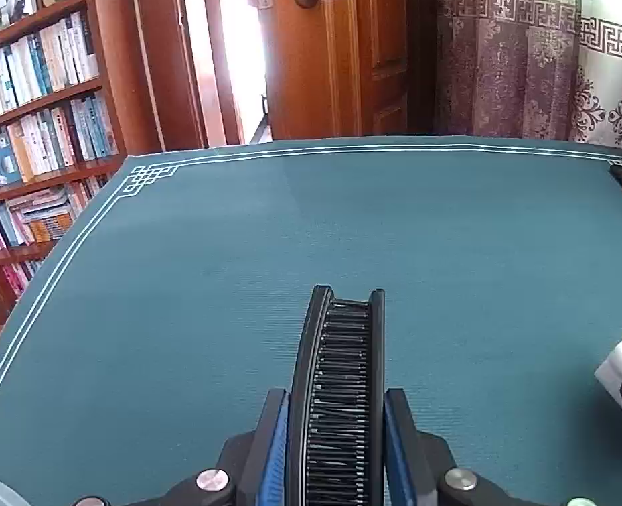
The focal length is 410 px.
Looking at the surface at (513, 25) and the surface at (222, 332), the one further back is the surface at (513, 25).
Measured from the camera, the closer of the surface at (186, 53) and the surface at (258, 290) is the surface at (258, 290).
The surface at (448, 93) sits 788 millimeters from the camera.
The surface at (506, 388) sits 208 millimeters from the camera.
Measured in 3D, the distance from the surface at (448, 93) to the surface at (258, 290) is 693 millimeters.
